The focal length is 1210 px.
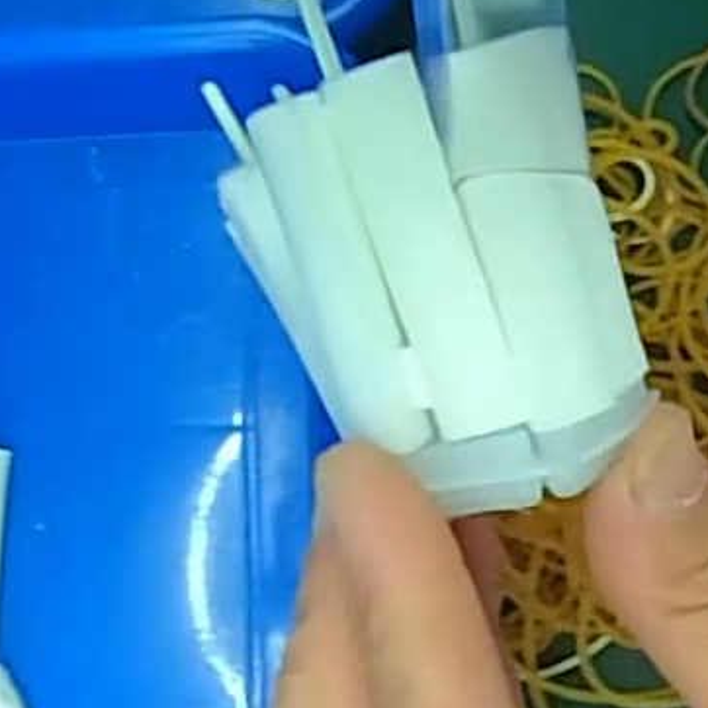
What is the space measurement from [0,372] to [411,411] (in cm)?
16.2

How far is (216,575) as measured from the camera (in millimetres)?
278

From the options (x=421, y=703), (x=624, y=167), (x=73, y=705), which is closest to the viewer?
(x=421, y=703)

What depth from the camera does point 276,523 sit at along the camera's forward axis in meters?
0.28

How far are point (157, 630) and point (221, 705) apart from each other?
2.2 cm

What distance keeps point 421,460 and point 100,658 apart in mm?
151

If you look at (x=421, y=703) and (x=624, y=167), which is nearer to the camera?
(x=421, y=703)

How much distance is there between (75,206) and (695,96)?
0.516ft

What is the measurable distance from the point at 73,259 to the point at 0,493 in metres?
0.06

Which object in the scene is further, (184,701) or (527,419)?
(184,701)

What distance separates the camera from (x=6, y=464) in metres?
0.28

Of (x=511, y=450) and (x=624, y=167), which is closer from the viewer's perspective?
(x=511, y=450)

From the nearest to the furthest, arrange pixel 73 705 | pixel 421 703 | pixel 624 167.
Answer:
pixel 421 703
pixel 73 705
pixel 624 167

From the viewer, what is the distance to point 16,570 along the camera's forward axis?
0.906 ft

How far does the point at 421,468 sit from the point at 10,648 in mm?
158

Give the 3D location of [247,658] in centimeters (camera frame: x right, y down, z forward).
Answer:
(-2.4, 6.7, 27.4)

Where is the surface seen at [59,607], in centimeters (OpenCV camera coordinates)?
(-6.6, 5.7, 27.5)

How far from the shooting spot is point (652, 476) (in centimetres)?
14.7

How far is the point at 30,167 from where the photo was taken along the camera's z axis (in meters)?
0.29

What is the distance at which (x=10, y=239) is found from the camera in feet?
0.94

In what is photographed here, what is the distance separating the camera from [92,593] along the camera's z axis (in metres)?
0.28

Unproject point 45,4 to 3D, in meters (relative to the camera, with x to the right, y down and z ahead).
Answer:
(-0.084, -0.095, 0.321)

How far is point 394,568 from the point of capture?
0.453ft
